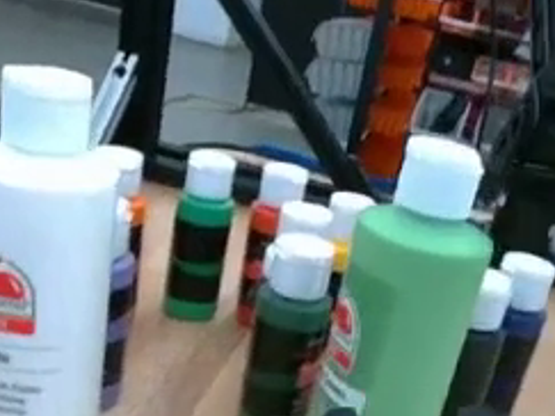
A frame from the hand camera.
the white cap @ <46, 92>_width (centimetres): 2.6
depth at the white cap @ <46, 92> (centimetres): 22.2
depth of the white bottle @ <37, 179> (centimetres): 22.3
